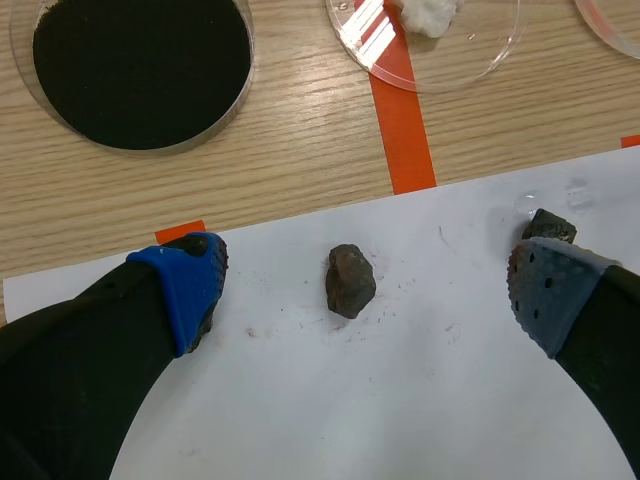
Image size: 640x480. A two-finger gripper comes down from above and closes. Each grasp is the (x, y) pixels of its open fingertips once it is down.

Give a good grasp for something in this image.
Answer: [[303, 279], [393, 280]]

